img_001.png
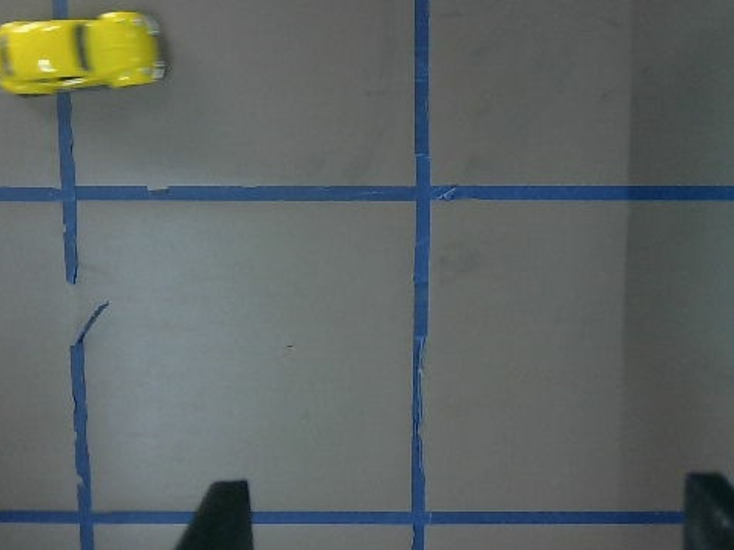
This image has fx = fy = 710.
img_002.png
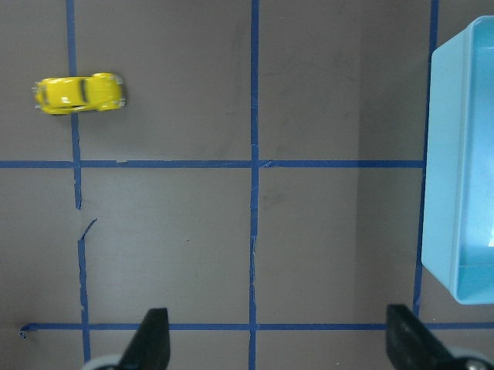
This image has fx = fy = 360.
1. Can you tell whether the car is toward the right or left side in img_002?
left
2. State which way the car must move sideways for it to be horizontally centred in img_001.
right
